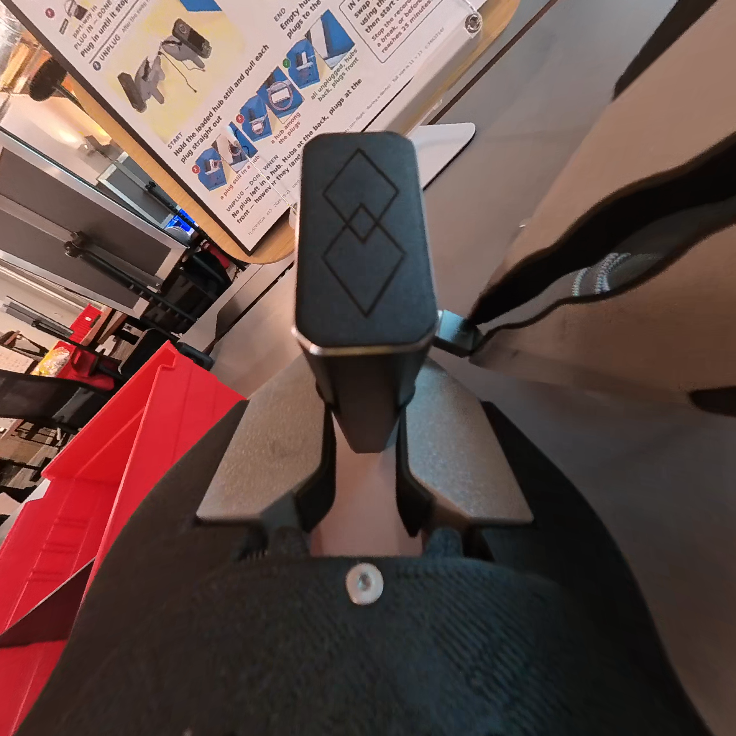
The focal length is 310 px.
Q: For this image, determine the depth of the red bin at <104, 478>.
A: 13.1 inches
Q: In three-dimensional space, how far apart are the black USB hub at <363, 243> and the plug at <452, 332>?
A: 2.6 inches
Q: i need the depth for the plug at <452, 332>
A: 4.4 inches
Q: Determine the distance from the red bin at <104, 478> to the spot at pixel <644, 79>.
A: 18.5 inches
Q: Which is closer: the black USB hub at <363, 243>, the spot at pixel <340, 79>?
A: The black USB hub at <363, 243>
